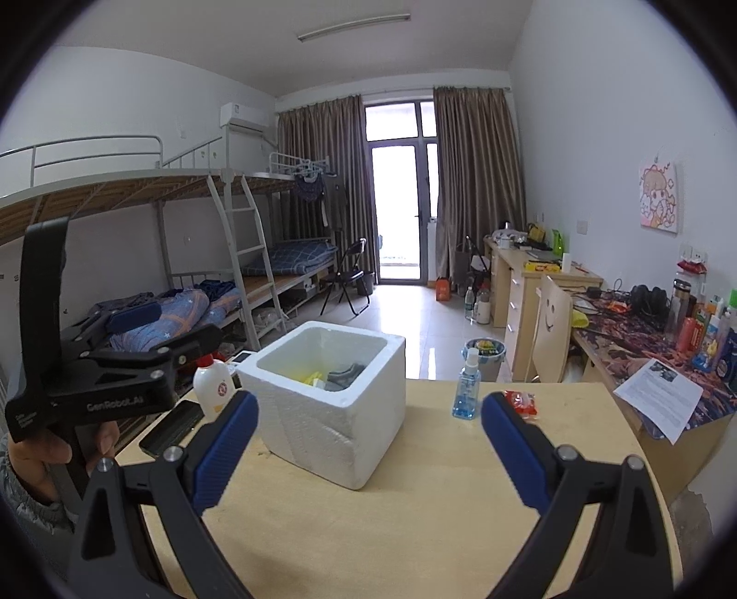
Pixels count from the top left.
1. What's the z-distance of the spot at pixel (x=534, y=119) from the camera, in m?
Roughly 2.05m from the viewpoint.
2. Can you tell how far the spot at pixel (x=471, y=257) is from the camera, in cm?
That's 295cm.
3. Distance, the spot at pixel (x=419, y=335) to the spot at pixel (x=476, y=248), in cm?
129cm
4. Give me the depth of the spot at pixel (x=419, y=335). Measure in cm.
I'd estimate 245cm.
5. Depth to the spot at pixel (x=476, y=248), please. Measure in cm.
About 294cm.
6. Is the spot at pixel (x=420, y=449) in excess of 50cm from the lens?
nope
